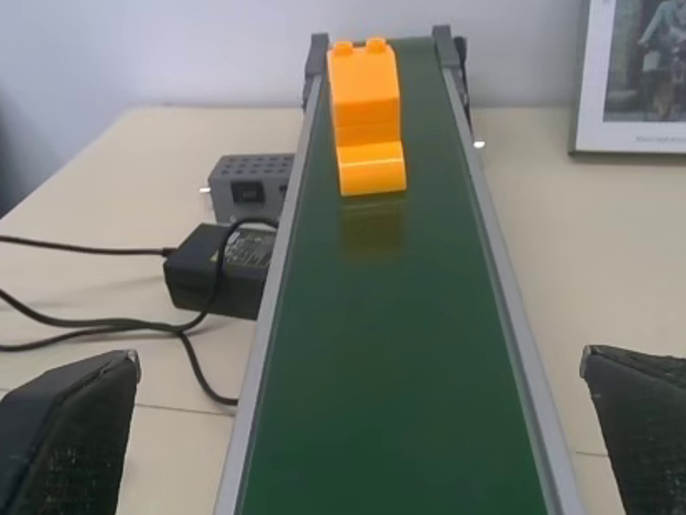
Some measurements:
### Depth to the surface at x=560, y=440, please. I need it in centimetres. Number only.
19

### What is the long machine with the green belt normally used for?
It is normally used for carrying items along from one place to another.

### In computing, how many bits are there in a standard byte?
A standard byte has eight bits.

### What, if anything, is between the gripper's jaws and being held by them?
The gripper isn't holding anything; its jaws are wide apart.

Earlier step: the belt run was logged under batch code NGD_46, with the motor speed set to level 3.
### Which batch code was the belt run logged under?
The belt run was logged under batch code NGD_46.

### Quick one: the surface at x=0, y=335 nearer the lens than the surface at x=377, y=69?
no

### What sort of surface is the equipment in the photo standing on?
A pale cream tabletop.

### Tell me whether the surface at x=450, y=14 is closer to the camera than the conveyor @ x=402, y=460.
no

